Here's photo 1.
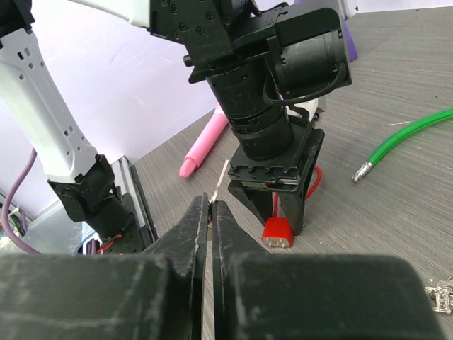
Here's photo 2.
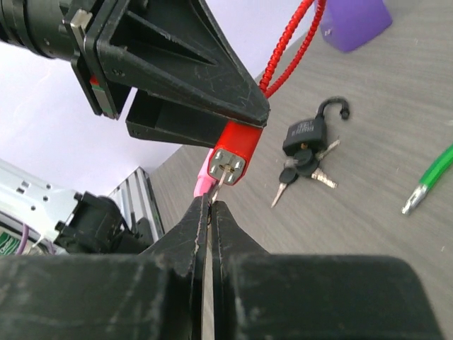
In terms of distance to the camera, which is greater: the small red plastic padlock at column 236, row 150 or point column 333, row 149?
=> point column 333, row 149
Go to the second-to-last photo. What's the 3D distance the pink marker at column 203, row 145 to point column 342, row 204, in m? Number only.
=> 0.301
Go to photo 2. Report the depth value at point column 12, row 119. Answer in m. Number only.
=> 0.615
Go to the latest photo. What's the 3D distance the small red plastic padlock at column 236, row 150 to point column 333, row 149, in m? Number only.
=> 0.294
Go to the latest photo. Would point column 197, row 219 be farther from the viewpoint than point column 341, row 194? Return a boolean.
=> false
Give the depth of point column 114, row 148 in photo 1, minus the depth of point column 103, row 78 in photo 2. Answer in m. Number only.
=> 0.646
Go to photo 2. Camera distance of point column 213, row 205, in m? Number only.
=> 0.132
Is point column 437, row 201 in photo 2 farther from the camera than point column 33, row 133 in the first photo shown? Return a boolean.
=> false
